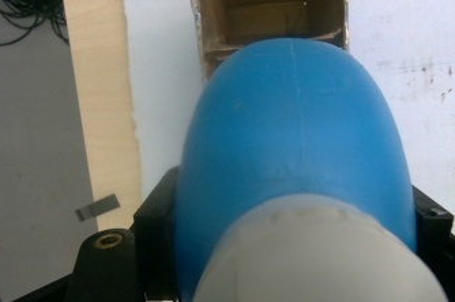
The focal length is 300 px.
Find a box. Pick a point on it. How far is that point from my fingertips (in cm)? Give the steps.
Where the fingertips would meet: at (274, 183), depth ~ 11.4 cm
Box: at (236, 23), depth ~ 36.2 cm
Ahead = object depth - fingertip depth = 36.2 - 11.4 = 24.8 cm
Right of the fingertips ~ -2.6 cm
Down from the fingertips ~ -17.9 cm
Straight-line distance = sqrt(ahead**2 + right**2 + down**2) = sqrt(24.8**2 + (-2.6)**2 + (-17.9)**2) = 30.7 cm
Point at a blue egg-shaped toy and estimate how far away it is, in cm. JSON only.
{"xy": [292, 133], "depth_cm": 8.4}
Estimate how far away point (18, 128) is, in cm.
111.1
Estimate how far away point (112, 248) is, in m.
0.078
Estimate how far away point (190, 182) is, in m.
0.090
